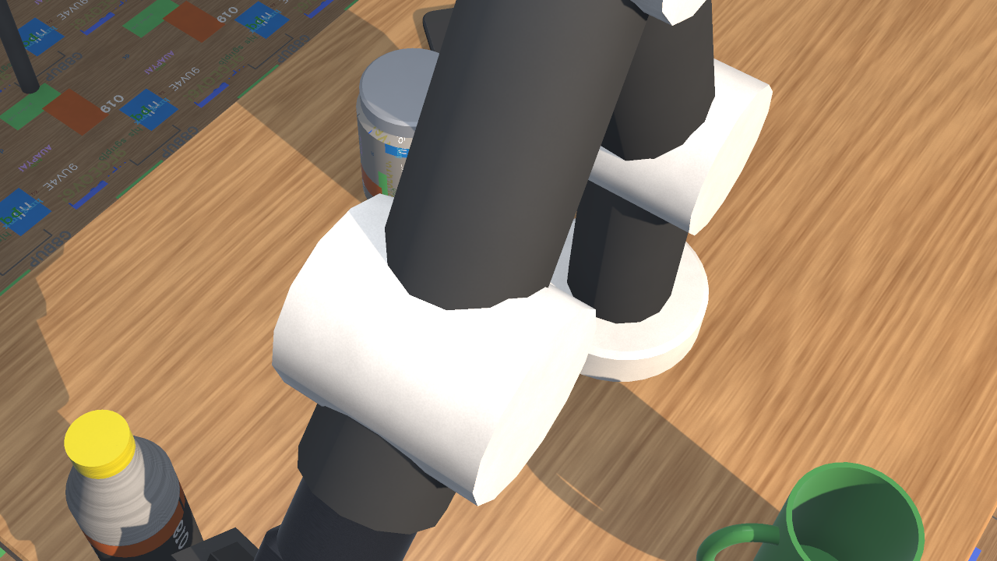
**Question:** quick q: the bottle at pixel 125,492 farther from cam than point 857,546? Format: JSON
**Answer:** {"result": false}

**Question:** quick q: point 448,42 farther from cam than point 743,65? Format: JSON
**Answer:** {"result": false}

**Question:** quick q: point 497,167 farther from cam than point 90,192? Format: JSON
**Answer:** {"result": false}

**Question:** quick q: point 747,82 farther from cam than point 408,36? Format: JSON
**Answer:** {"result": false}

